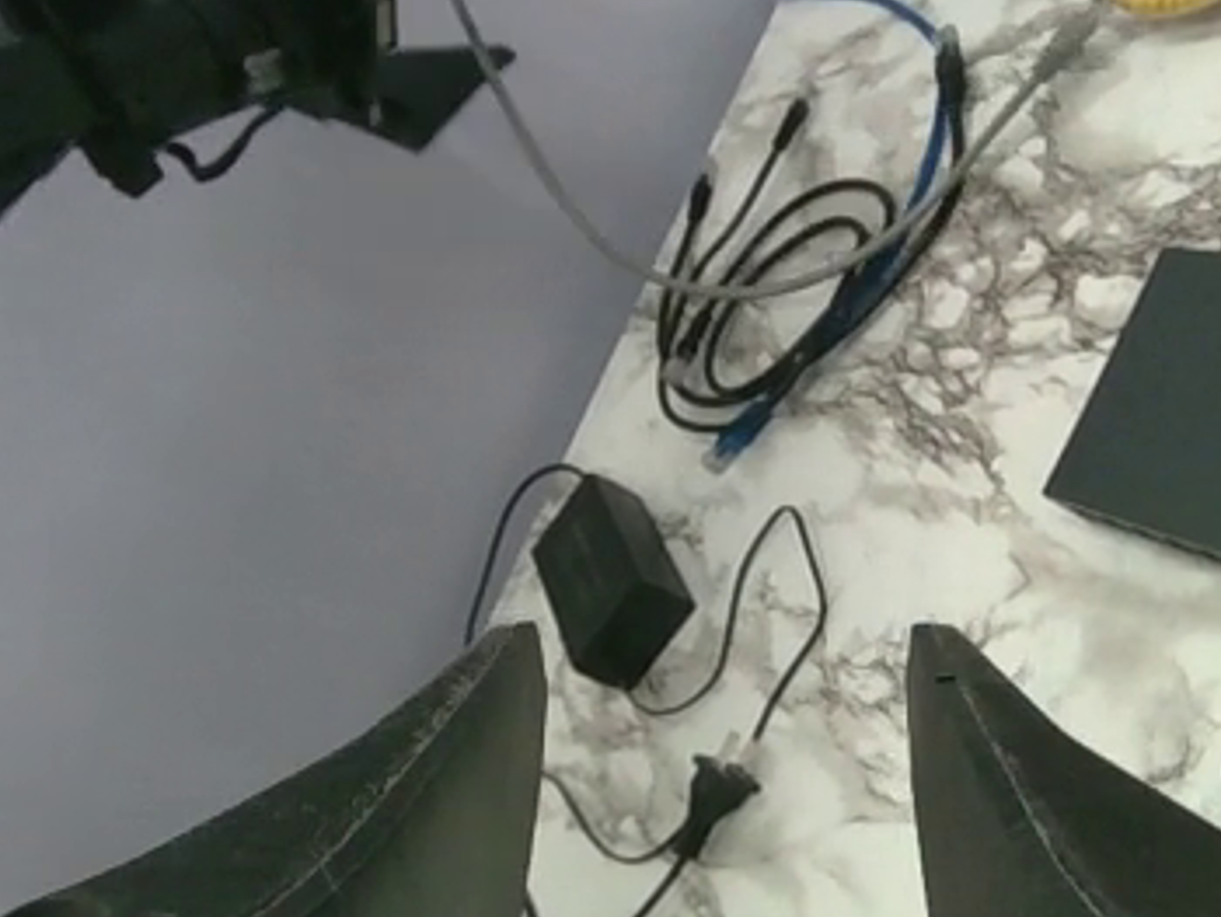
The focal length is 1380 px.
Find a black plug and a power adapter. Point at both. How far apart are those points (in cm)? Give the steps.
Black plug: at (723, 786), depth ≈ 56.0 cm
Power adapter: at (615, 594), depth ≈ 64.7 cm
Offset in the image plane ≈ 9.0 cm
Depth offset = 64.7 - 56.0 = 8.7 cm
Straight-line distance = √(offset in the image plane² + depth offset²) = √(9.0² + 8.7²) = 12.5 cm
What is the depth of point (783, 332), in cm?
70.0
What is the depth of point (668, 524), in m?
0.706
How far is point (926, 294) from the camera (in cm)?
62.0
